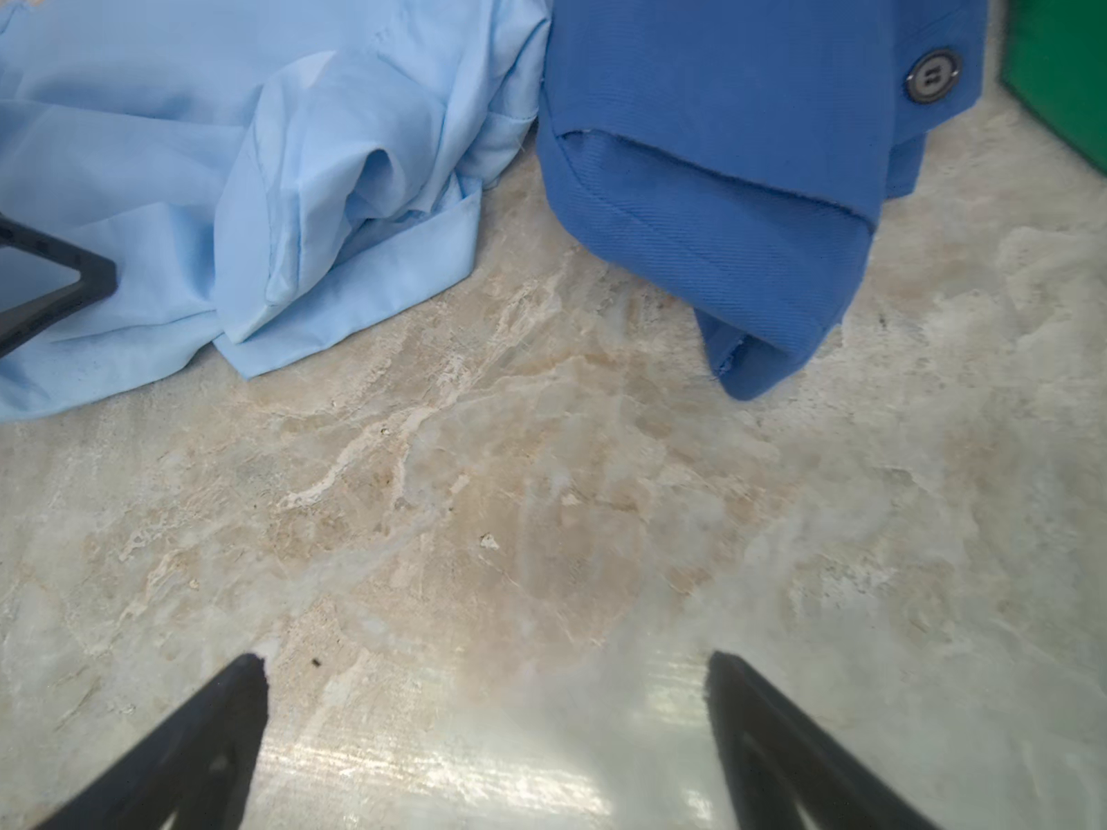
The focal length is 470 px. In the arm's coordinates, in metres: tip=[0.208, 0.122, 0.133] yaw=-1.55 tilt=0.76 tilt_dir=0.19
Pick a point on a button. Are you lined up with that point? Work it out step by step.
Button: pixel (932, 75)
Spot straight below the gripper: (536, 609)
Error right in the picture ≈ 0.189 m
Error up in the picture ≈ 0.216 m
Picture right, in the arm's axes = (cos(yaw), sin(yaw)) = (cos(-1.55), sin(-1.55)) = (0.021, -1.000)
Picture up, in the arm's axes = (-sin(yaw), cos(yaw)) = (1.000, 0.021)
Move = error right × picture right + error up × picture up = 0.189 × (0.021, -1.000) + 0.216 × (1.000, 0.021) = (0.220, -0.184) m
Target = tip + move = (0.208, 0.122) + (0.220, -0.184) = (0.428, -0.062) m
Distance to move = √(0.220² + (-0.184)²) = 0.287 m
Lined up (within 0.02 m)? 0.287 ≥ 0.02, so no
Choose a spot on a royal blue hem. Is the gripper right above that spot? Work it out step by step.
Royal blue hem: pixel (721, 178)
Spot straight below the gripper: (536, 609)
Error right in the picture ≈ 0.079 m
Error up in the picture ≈ 0.148 m
Picture right, in the arm's axes = (cos(yaw), sin(yaw)) = (cos(-1.55), sin(-1.55)) = (0.021, -1.000)
Picture up, in the arm's axes = (-sin(yaw), cos(yaw)) = (1.000, 0.021)
Move = error right × picture right + error up × picture up = 0.079 × (0.021, -1.000) + 0.148 × (1.000, 0.021) = (0.150, -0.076) m
Target = tip + move = (0.208, 0.122) + (0.150, -0.076) = (0.358, 0.046) m
Distance to move = √(0.150² + (-0.076)²) = 0.168 m
Lined up (within 0.02 m)? 0.168 ≥ 0.02, so no
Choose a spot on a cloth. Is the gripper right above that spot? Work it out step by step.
Cloth: pixel (184, 178)
Spot straight below the gripper: (536, 609)
Error right in the picture ≈ -0.189 m
Error up in the picture ≈ 0.214 m
Picture right, in the arm's axes = (cos(yaw), sin(yaw)) = (cos(-1.55), sin(-1.55)) = (0.021, -1.000)
Picture up, in the arm's axes = (-sin(yaw), cos(yaw)) = (1.000, 0.021)
Move = error right × picture right + error up × picture up = -0.189 × (0.021, -1.000) + 0.214 × (1.000, 0.021) = (0.210, 0.193) m
Target = tip + move = (0.208, 0.122) + (0.210, 0.193) = (0.418, 0.315) m
Distance to move = √(0.210² + 0.193²) = 0.285 m
Lined up (within 0.02 m)? 0.285 ≥ 0.02, so no
